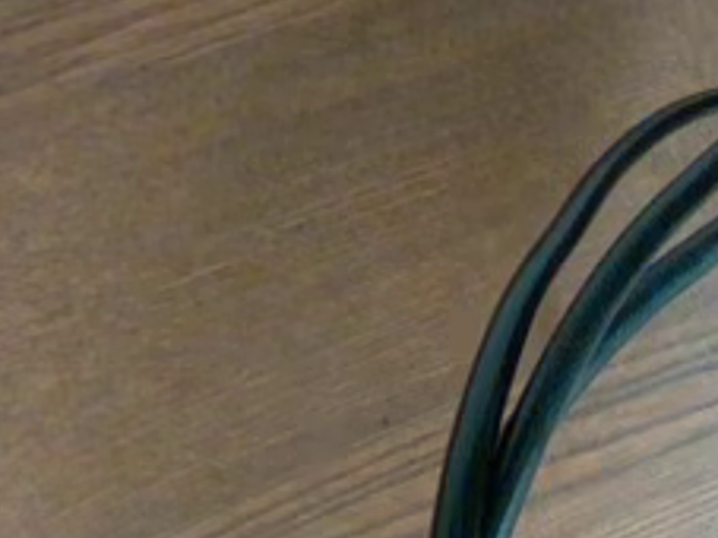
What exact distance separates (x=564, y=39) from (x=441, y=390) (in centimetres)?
11.8

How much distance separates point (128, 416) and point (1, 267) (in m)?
0.055

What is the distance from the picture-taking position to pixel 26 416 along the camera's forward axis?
0.302 meters

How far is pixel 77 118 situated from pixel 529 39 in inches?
5.49

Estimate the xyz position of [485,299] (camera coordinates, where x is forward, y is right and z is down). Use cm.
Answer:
(31.8, 4.0, 0.9)

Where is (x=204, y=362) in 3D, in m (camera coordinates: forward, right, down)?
(0.308, -0.045, 0.028)

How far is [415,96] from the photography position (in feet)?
1.052

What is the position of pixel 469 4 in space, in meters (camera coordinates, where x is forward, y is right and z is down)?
(0.325, 0.035, -0.082)

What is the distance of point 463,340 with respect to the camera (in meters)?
0.317

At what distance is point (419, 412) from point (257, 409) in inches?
1.92

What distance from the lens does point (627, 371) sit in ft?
1.055

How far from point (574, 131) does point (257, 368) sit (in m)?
0.124

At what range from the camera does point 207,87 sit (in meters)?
0.314

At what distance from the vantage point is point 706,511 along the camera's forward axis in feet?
1.051

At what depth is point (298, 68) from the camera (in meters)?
0.318

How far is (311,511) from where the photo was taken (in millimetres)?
308

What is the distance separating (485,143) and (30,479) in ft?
0.551

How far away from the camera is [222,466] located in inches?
12.05
